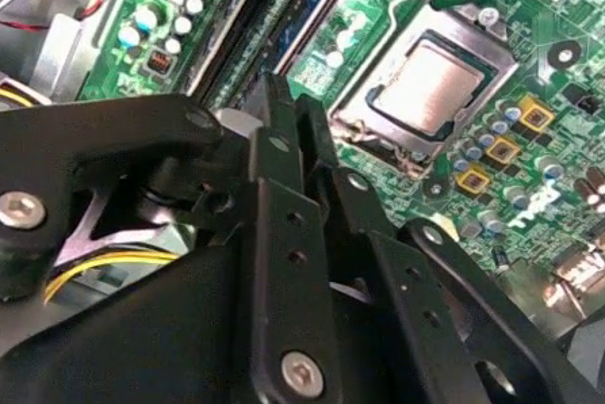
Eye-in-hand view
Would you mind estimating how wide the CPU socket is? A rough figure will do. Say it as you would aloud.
Sixty-six millimetres
